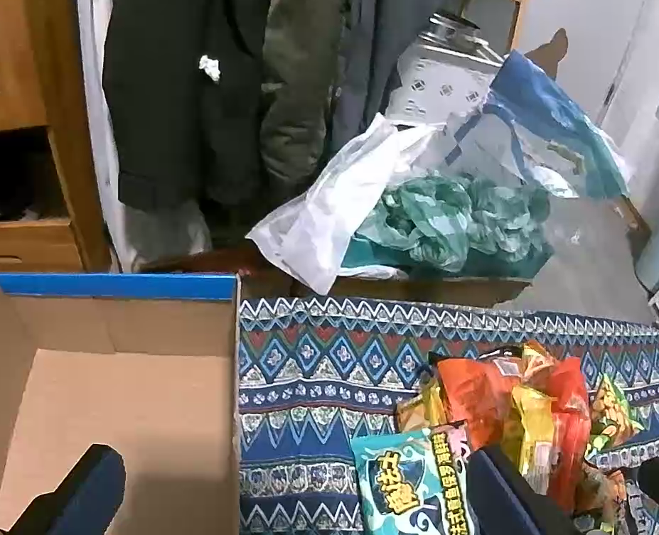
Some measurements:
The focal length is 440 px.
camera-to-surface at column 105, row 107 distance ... 0.55 m
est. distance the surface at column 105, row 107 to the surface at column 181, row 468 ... 0.51 m
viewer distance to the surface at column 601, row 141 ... 0.44 m
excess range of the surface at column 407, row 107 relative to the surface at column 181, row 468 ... 0.44 m
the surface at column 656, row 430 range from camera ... 0.42 m
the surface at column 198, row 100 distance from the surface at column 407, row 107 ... 0.39 m
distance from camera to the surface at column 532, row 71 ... 0.45 m
